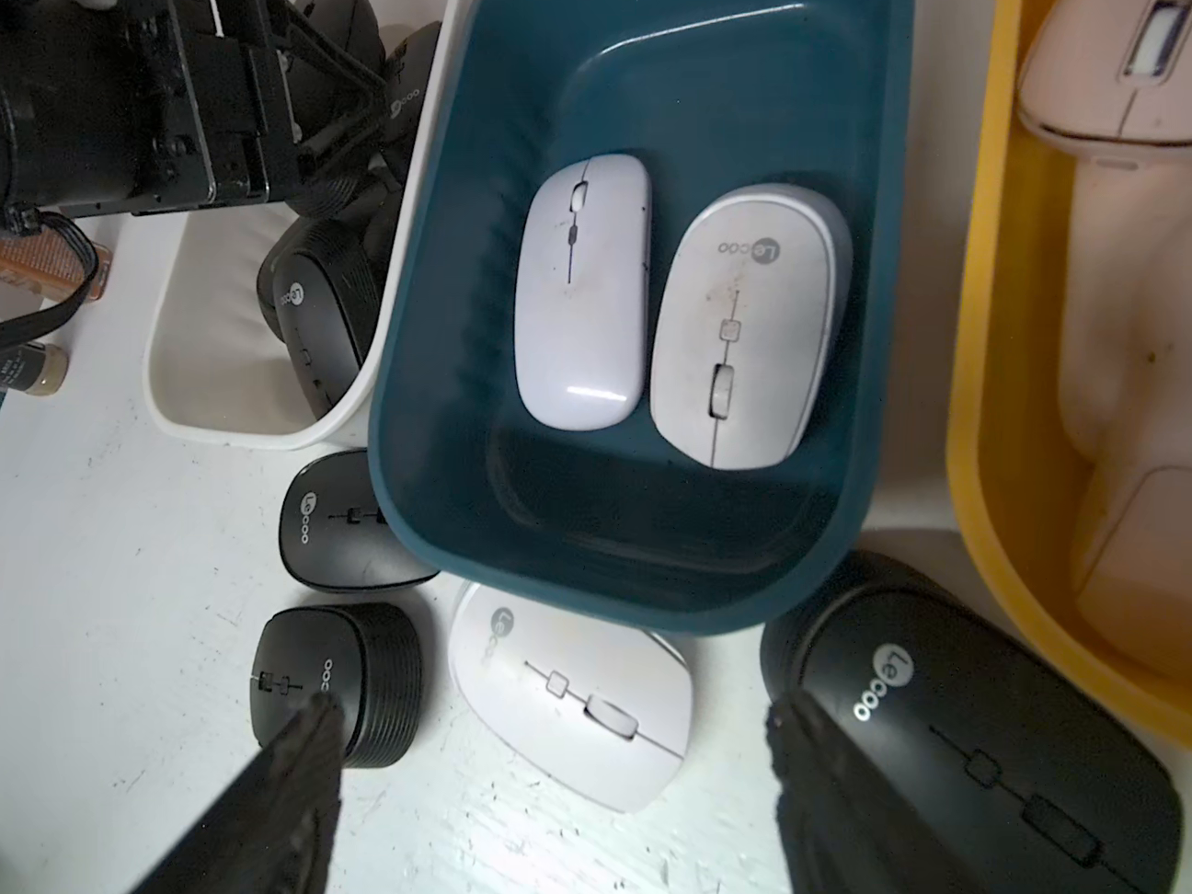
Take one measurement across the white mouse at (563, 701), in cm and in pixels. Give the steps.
Actual size ≈ 8.4 cm
Edges: (452, 670), (689, 738)
Size in pixels = √((689 − 452)² + (738 − 670)²) = 247 px
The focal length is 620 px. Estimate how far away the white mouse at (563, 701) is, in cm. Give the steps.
Distance = focal length × actual size ÷ size in pixels = 620 × 8.4 ÷ 247 = 21.1 cm
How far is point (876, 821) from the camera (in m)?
0.07
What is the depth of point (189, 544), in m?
0.36
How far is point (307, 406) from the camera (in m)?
0.34
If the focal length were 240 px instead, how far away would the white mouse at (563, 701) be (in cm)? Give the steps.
Distance = focal length × actual size ÷ size in pixels = 240 × 8.4 ÷ 247 = 8.2 cm
